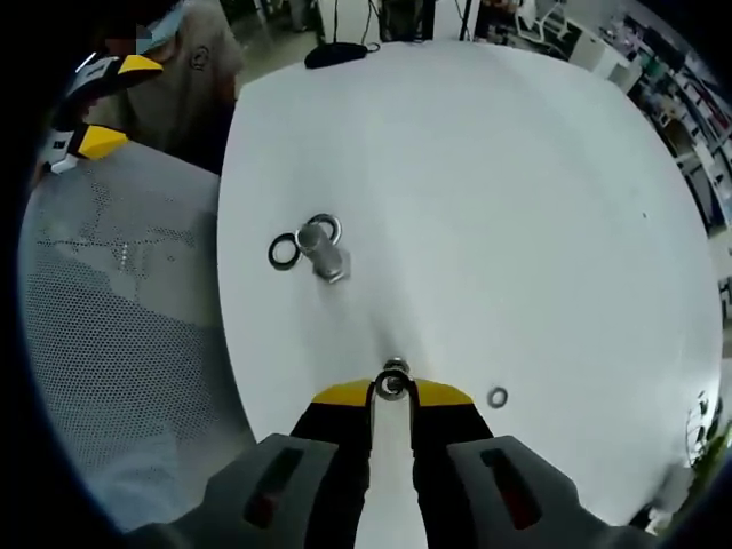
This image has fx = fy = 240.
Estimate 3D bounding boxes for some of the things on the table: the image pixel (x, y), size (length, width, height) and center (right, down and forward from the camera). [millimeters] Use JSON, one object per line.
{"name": "silver metal bolt", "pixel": [332, 263], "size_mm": [29, 22, 69], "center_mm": [-27, -13, 175]}

